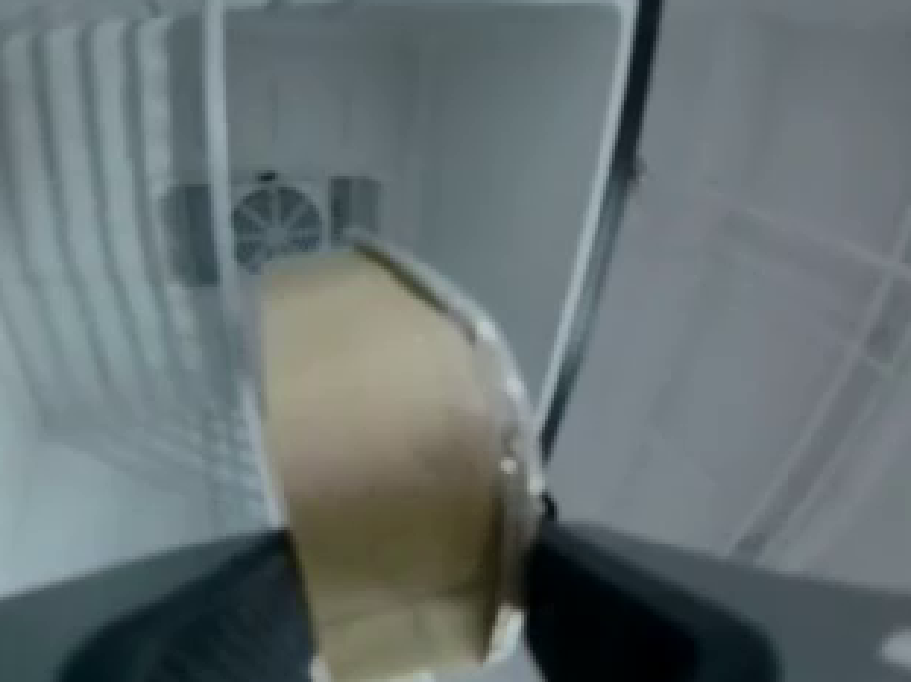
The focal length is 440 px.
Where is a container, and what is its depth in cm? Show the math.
Location: (385, 458)
Opposite edges: (275, 486), (535, 428)
Span in pixels = sqrt((535 - 275)**2 + (486 - 428)**2) = 266 px
Actual span ~ 5.1 cm
Depth = focal length * actual span / span in pixels = 440 * 5.1 / 266 = 8.4 cm
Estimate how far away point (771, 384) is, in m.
1.975
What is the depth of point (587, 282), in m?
0.261
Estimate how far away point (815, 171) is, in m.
1.632
